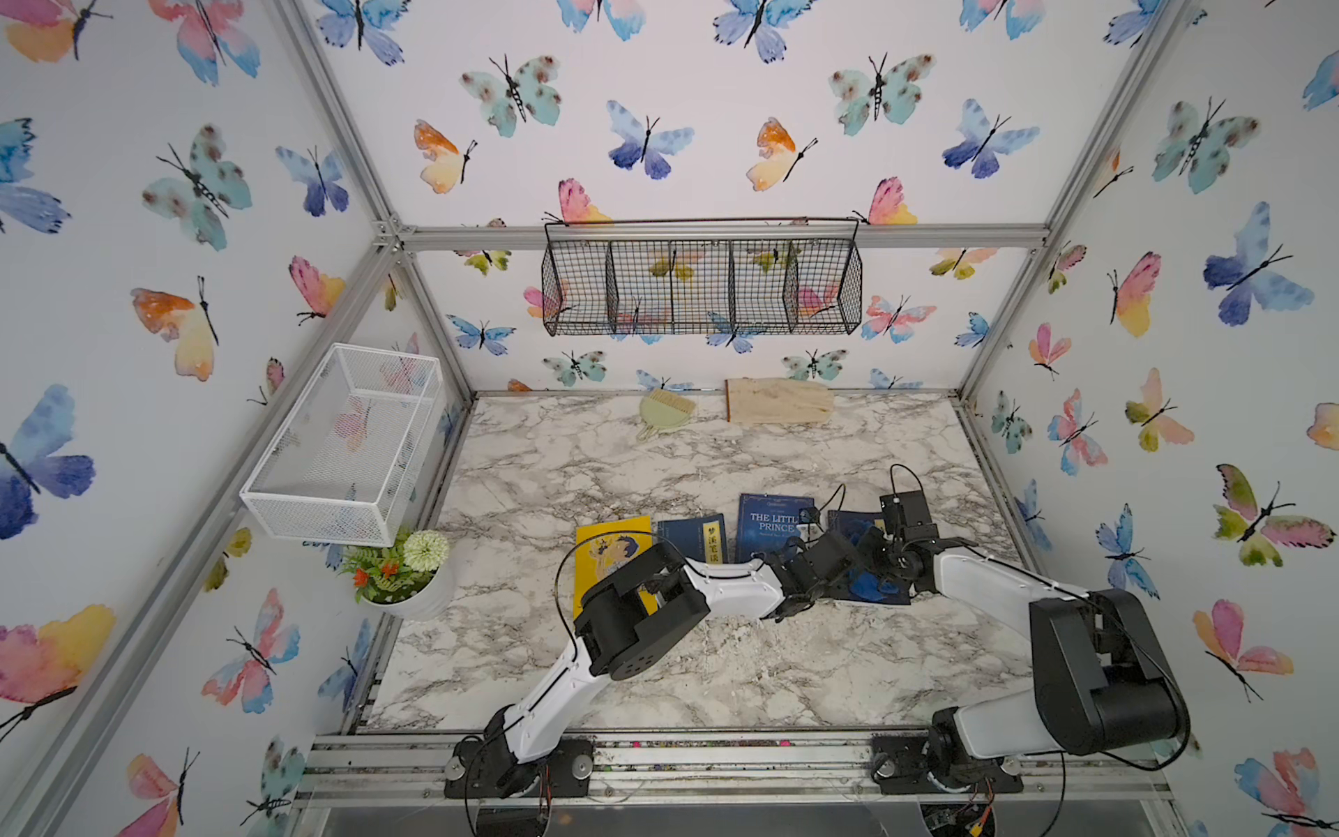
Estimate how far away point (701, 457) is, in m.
1.121
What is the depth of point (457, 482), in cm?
107.9
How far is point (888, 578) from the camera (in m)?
0.847
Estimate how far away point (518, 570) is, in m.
0.953
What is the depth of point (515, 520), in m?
1.028
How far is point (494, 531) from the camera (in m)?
1.007
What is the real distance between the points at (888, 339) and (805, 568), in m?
0.643
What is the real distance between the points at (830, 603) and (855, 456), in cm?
34.2
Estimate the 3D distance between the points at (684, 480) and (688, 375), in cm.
29.0
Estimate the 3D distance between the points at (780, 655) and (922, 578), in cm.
29.0
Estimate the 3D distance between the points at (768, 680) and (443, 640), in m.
0.539
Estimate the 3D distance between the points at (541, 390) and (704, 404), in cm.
40.2
